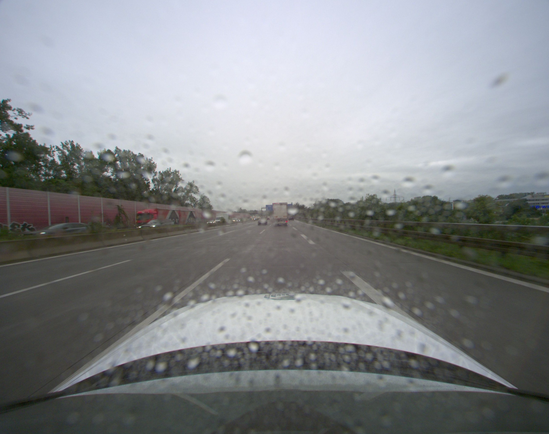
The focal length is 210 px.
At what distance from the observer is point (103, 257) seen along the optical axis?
8.73 metres

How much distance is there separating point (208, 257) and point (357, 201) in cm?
2398

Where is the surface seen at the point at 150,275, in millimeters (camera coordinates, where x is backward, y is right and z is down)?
(-5665, -3514, 1614)

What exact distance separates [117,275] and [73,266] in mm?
2808

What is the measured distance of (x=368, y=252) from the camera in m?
8.46

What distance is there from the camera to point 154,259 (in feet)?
25.8

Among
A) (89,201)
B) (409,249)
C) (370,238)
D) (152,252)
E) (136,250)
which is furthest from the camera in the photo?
(89,201)

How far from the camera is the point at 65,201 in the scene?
29710 mm

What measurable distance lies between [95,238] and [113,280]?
9408mm

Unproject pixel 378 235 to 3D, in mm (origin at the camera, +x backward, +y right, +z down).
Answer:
(-12301, 5988, 1197)

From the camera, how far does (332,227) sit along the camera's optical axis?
2305 cm

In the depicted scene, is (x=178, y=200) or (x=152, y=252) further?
(x=178, y=200)

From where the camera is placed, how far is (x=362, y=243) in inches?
433

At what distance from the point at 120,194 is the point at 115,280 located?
4807cm

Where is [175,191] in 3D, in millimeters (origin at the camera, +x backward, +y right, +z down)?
(-76898, -38402, -9107)

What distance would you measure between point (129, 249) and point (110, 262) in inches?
166

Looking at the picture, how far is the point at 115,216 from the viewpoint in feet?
126

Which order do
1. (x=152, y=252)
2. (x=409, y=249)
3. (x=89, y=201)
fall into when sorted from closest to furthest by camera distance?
(x=409, y=249)
(x=152, y=252)
(x=89, y=201)

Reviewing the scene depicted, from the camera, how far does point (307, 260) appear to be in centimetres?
711

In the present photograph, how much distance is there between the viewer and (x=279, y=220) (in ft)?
113

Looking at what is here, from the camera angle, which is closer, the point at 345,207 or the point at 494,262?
the point at 494,262

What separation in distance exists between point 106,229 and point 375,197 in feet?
84.8

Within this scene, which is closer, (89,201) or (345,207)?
(89,201)
